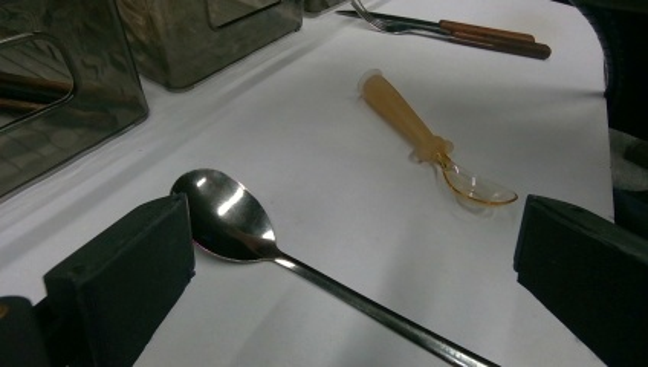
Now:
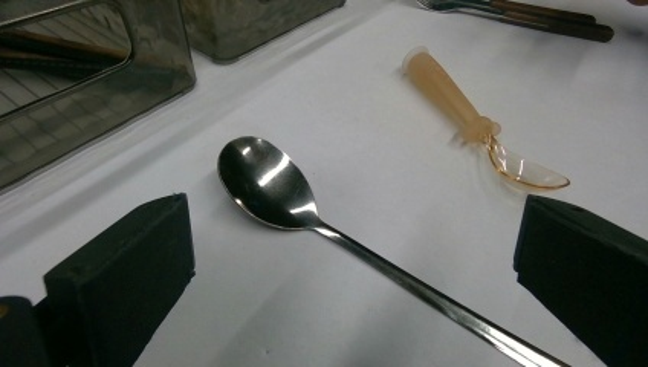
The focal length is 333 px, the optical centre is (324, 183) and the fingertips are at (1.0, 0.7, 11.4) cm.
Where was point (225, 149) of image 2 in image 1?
[176, 183]
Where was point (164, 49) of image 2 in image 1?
[112, 80]
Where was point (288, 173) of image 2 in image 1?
[244, 203]
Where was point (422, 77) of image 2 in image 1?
[377, 99]
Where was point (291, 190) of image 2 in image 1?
[247, 221]
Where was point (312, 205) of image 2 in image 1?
[270, 235]
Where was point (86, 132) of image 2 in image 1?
[26, 171]
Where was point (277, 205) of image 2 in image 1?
[233, 238]
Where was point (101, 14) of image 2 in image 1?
[45, 45]
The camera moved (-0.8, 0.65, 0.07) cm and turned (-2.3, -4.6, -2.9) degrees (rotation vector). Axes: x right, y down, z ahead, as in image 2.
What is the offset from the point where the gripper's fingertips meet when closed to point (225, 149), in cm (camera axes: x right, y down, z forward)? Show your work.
Same point in image 1: (176, 183)
Lens distortion: small
Without the rotation = (176, 183) rotated by (2.3, 4.6, 2.9) degrees = (207, 163)
Parallax in x = 207 − 225 = -18 px
Pixels from centre = 207 − 324 = -117 px
Depth = (focal length × move right − pixels from centre × move ahead) / parallax = (333 × (-0.8) − (-117) × 0.07) / (-18) = (-266.4 − (-8.19)) / (-18) = -258.21 / (-18) = 14.3 cm
Right of the camera = (x − centre x) × depth / focal length = (225 − 324) × 14.3 / 333 = -4.3 cm
Down from the camera = (y − centre y) × depth / focal length = (149 − 183) × 14.3 / 333 = -1.5 cm
Offset = (right, down, depth) − fingertips = (-4.3, -1.5, 14.3) − (1.0, 0.7, 11.4) = (-5.3, -2.2, 2.9) cm
Between the fingers? no
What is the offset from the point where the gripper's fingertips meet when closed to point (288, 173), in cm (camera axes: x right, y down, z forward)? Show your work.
Same point in image 1: (244, 203)
Lens distortion: small
Without the rotation = (244, 203) rotated by (2.3, 4.6, 2.9) degrees = (271, 186)
Parallax in x = 271 − 288 = -17 px
Pixels from centre = 271 − 324 = -53 px
Depth = (focal length × move right − pixels from centre × move ahead) / parallax = (333 × (-0.8) − (-53) × 0.07) / (-17) = (-266.4 − (-3.71)) / (-17) = -262.69 / (-17) = 15.5 cm
Right of the camera = (x − centre x) × depth / focal length = (288 − 324) × 15.5 / 333 = -1.7 cm
Down from the camera = (y − centre y) × depth / focal length = (173 − 183) × 15.5 / 333 = -0.5 cm
Offset = (right, down, depth) − fingertips = (-1.7, -0.5, 15.5) − (1.0, 0.7, 11.4) = (-2.7, -1.2, 4.1) cm
Between the fingers? no
